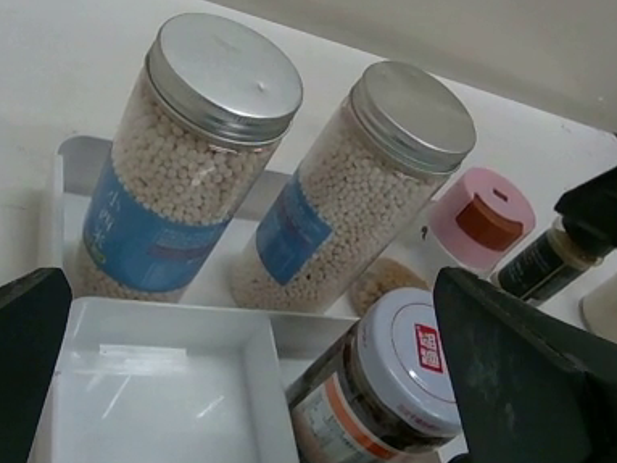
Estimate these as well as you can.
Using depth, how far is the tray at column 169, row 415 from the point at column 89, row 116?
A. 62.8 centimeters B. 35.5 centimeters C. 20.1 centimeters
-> C
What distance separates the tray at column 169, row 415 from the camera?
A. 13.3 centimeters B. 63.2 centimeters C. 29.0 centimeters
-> C
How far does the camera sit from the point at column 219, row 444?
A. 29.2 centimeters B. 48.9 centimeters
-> A
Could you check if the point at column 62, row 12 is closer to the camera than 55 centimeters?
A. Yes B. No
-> A
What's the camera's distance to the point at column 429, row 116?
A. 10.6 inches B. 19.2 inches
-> A
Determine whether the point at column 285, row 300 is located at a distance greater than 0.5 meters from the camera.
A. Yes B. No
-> B
